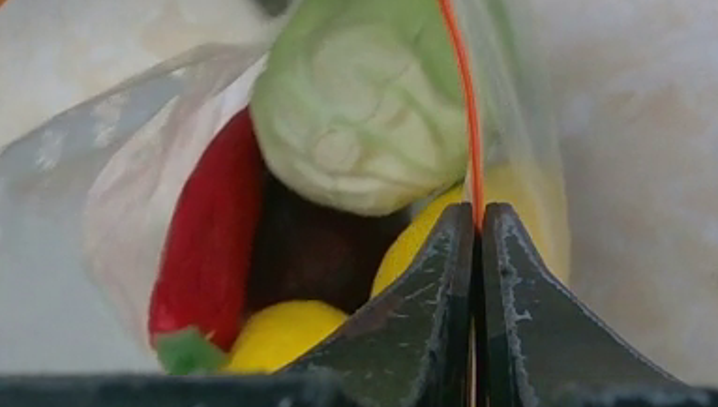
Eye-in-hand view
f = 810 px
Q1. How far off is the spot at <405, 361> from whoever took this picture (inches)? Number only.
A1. 3.2

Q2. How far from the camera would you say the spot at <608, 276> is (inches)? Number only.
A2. 13.4

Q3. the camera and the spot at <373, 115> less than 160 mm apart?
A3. no

